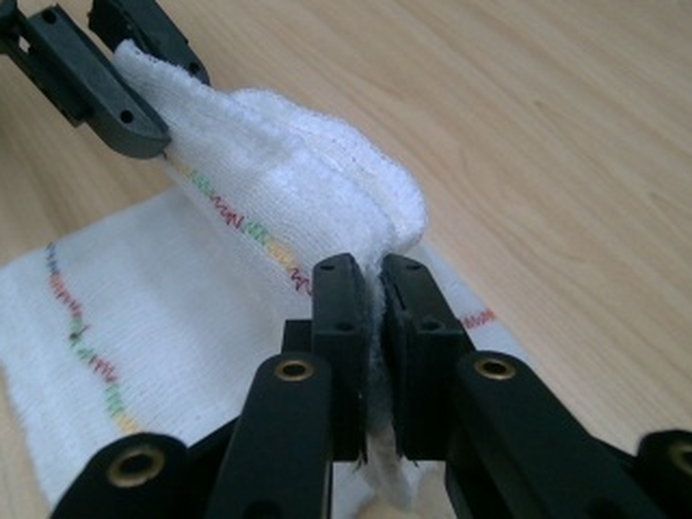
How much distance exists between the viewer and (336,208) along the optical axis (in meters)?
0.095

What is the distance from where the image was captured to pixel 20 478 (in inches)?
5.55

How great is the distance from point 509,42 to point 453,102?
0.073 metres

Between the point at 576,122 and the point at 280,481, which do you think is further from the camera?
the point at 576,122

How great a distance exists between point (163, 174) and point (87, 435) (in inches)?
4.44

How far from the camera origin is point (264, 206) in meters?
0.102

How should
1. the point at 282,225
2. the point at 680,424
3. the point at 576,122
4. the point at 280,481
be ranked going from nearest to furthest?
1. the point at 280,481
2. the point at 282,225
3. the point at 680,424
4. the point at 576,122

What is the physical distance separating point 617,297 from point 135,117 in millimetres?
192

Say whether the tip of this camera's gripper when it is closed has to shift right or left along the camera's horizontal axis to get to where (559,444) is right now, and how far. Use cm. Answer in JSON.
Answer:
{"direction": "right", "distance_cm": 2.0}

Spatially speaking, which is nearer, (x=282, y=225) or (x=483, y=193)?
(x=282, y=225)

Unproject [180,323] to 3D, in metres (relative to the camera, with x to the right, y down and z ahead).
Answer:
(-0.062, 0.024, 0.172)

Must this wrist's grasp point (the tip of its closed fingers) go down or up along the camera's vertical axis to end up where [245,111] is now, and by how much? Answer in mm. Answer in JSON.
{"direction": "up", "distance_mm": 40}

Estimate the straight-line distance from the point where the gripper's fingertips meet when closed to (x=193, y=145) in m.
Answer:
0.054

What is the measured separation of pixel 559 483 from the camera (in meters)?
0.049

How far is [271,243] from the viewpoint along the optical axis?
4.05 inches

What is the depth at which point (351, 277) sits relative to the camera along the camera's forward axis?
85 millimetres

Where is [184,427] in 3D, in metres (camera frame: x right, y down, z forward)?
(-0.054, 0.056, 0.154)

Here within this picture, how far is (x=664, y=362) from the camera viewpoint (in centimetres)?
18.5

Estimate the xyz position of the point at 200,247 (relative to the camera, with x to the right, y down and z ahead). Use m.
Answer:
(-0.060, -0.005, 0.190)

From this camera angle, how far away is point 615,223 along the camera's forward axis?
0.220 meters

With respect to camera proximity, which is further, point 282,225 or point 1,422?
point 1,422

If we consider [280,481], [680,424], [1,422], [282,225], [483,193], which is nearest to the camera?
[280,481]

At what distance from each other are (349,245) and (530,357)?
0.386 feet

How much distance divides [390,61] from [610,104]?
0.411ft

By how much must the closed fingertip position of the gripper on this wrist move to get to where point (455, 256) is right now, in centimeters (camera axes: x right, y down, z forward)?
(4.2, -0.8, 8.9)

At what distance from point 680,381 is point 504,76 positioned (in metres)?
0.179

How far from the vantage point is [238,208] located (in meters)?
0.109
